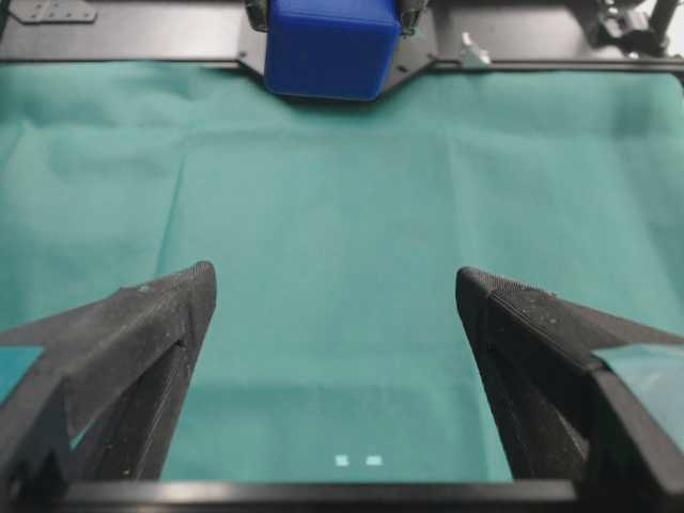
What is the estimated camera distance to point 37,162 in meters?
0.59

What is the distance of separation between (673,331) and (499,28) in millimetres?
386

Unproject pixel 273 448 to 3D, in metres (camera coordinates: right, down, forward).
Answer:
(-0.036, 0.126, 0.436)

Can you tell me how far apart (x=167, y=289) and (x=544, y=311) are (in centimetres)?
7.2

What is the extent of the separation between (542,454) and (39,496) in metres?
0.09

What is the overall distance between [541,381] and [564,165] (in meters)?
0.51

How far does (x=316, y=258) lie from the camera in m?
0.53

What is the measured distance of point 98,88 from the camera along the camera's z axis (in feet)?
2.12

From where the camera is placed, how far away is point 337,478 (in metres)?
0.42

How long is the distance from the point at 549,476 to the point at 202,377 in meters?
0.37

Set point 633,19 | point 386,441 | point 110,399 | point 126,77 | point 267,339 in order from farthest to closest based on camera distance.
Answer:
point 633,19, point 126,77, point 267,339, point 386,441, point 110,399

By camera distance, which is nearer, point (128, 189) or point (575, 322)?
point (575, 322)

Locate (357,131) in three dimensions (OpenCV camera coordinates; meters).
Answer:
(0.025, -0.109, 0.619)

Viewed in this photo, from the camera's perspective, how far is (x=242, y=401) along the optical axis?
45.6cm

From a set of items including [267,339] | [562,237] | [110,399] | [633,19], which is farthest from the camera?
[633,19]

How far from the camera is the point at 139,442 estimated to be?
0.410 ft

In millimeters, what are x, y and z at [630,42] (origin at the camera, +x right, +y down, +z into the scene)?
(316, -221, 713)

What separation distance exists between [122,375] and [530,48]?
68.9 centimetres

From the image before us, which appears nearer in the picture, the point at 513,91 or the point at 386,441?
the point at 386,441

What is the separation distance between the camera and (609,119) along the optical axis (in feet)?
2.07

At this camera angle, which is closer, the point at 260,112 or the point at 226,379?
the point at 226,379

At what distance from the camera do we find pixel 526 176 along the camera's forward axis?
58.7 cm

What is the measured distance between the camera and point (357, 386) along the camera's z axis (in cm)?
46.4
